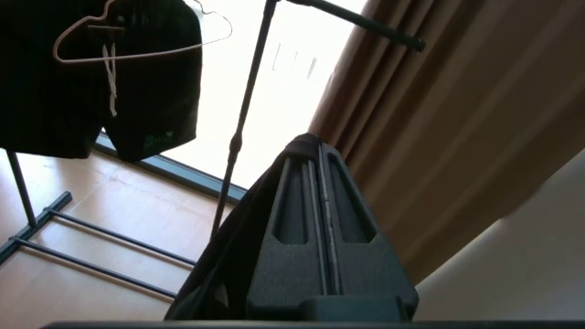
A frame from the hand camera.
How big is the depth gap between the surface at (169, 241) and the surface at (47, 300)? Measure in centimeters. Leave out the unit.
30.9
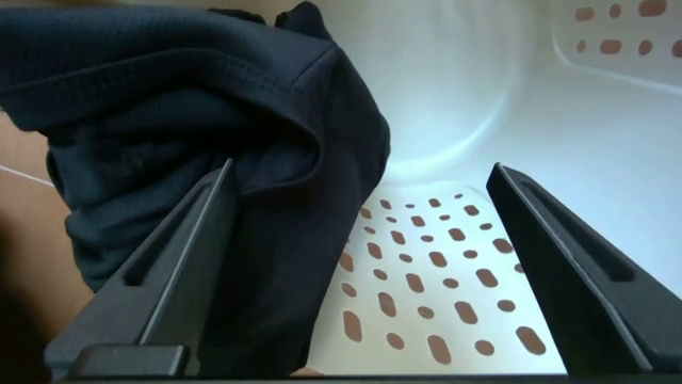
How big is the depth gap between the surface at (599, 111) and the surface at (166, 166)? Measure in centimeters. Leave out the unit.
19.4
